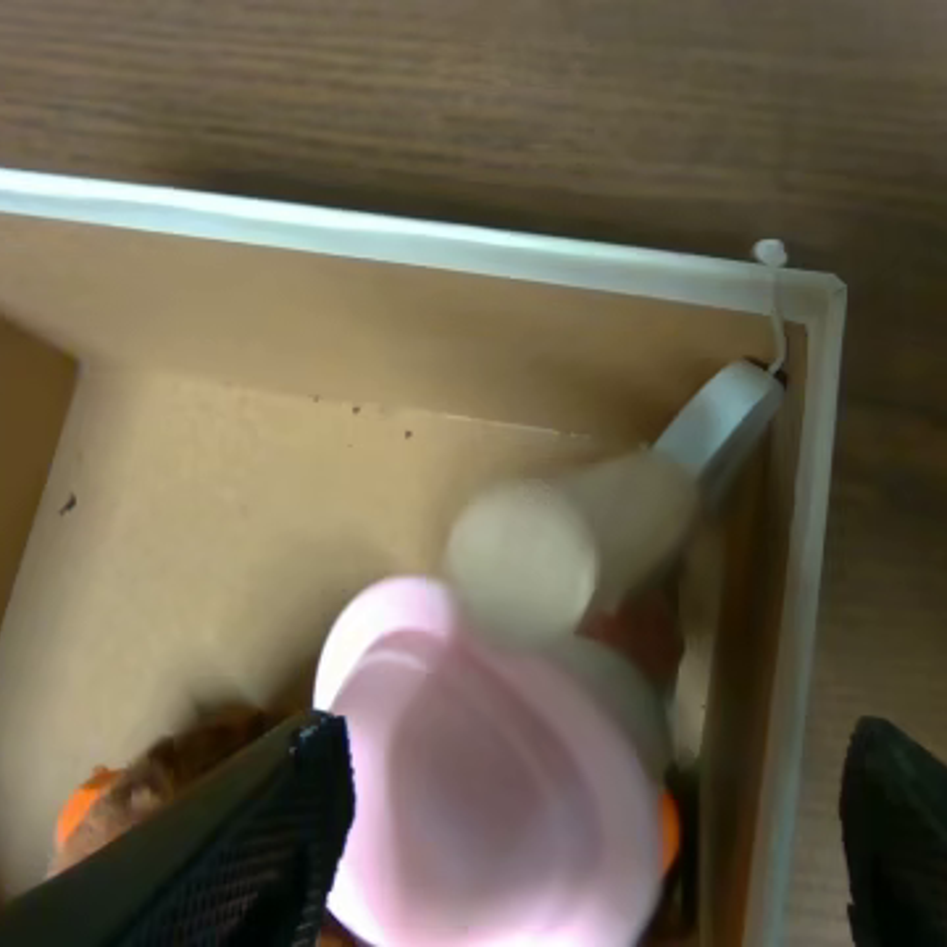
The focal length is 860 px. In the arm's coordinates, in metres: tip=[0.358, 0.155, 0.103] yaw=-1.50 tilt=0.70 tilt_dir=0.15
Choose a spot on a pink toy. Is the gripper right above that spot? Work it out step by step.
Pink toy: pixel (503, 853)
Going straight down, the gripper lands at: (597, 768)
Offset right in the picture ≈ -0.012 m
Offset up in the picture ≈ -0.011 m
Picture right, in the arm's axes = (cos(yaw), sin(yaw)) = (cos(-1.50), sin(-1.50)) = (0.071, -0.997)
Picture up, in the arm's axes = (-sin(yaw), cos(yaw)) = (0.997, 0.071)
Move = offset right × picture right + offset up × picture up = -0.012 × (0.071, -0.997) + (-0.011) × (0.997, 0.071) = (-0.012, 0.011) m
New position = tip + move = (0.358, 0.155) + (-0.012, 0.011) = (0.346, 0.166) m
Length of the move = √((-0.012)² + 0.011²) = 0.016 m
Lined up (within 0.02 m)? 0.016 < 0.02, so yes
